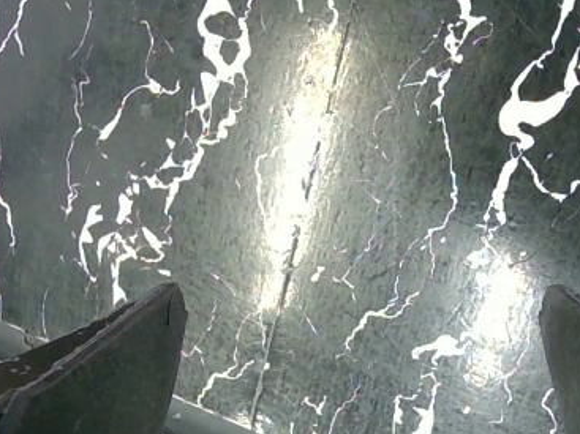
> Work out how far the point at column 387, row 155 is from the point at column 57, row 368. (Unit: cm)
around 17.3 cm
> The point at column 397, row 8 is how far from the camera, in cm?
around 23.2 cm
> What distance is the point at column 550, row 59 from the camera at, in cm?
around 21.3 cm
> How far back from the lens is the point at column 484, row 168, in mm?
around 232 mm
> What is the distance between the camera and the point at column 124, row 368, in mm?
around 116 mm
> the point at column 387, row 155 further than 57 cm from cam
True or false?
false
